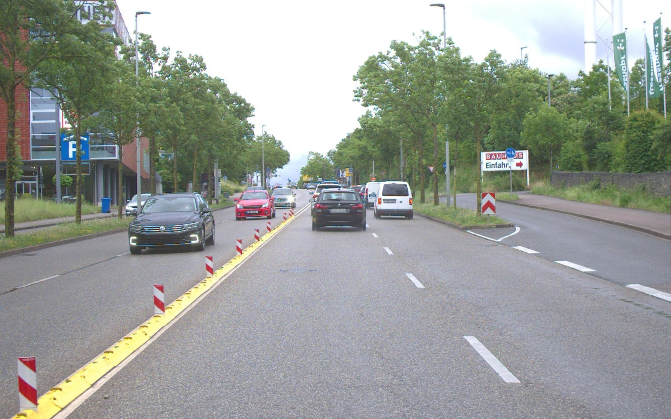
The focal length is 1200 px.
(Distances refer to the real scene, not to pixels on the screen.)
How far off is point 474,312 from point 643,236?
19.1 m

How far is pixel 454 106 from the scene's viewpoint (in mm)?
52914

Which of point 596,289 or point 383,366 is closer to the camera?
point 383,366

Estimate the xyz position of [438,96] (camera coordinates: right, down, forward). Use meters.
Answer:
(5.50, -5.64, 62.68)

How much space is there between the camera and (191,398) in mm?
8805

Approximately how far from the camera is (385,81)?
63467mm

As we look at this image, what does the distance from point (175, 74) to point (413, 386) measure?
57.2 m

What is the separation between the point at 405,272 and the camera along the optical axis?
21612mm

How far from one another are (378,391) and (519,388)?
114 centimetres

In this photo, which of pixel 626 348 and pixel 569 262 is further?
pixel 569 262

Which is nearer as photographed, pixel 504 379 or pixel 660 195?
pixel 504 379

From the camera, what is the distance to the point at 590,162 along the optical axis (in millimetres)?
78449

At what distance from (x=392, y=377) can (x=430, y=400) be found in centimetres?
103

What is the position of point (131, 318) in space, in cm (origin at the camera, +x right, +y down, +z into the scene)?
(-238, 133, 1413)

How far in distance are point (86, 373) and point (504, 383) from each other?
135 inches

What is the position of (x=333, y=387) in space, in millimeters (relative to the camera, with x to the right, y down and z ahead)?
(5, 1393, 9238)

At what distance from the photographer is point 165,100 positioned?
2444 inches

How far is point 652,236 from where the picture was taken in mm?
32857

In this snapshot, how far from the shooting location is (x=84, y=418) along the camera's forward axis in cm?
805

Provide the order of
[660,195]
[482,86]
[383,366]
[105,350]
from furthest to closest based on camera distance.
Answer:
[660,195], [482,86], [105,350], [383,366]

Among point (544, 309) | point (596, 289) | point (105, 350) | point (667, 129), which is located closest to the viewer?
point (105, 350)

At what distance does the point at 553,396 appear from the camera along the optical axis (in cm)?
902

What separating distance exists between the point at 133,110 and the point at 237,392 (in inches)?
1767
